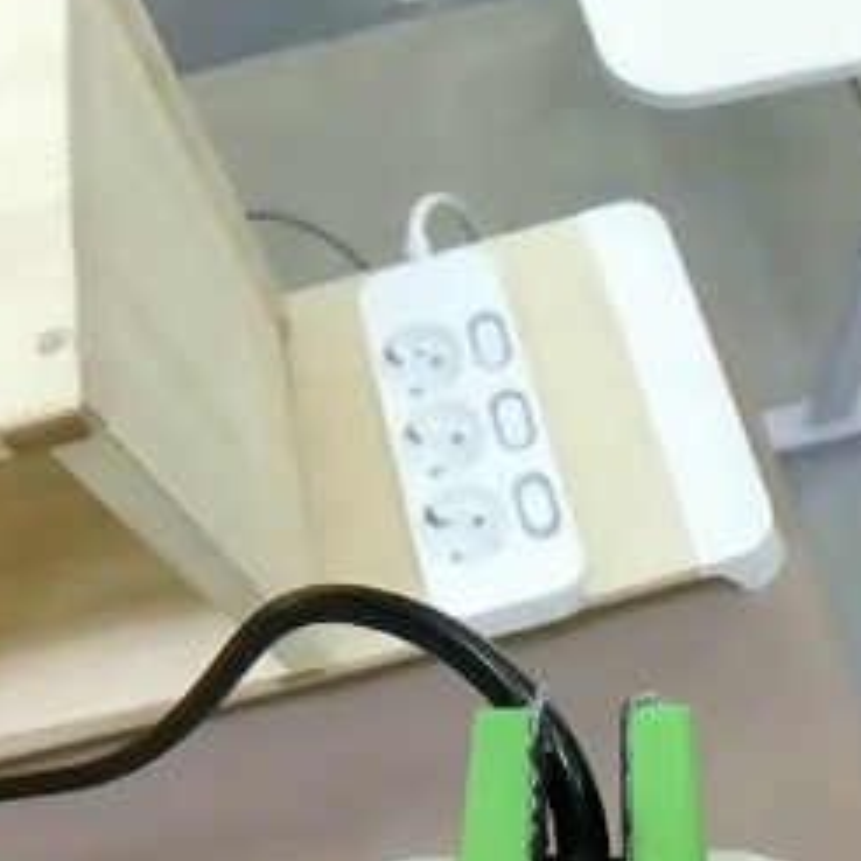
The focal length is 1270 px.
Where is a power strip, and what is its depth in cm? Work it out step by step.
Location: (460, 400)
Endpoints: (396, 462), (545, 424)
Size in the image = sqrt((545 - 396)^2 + (462 - 424)^2) = 154 px
Real size ≈ 6.8 cm
Distance from the camera = focal length * real size / size in the image = 1270 * 6.8 / 154 = 56.1 cm
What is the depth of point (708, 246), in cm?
176.7
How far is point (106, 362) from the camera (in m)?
0.320
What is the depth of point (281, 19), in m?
2.006
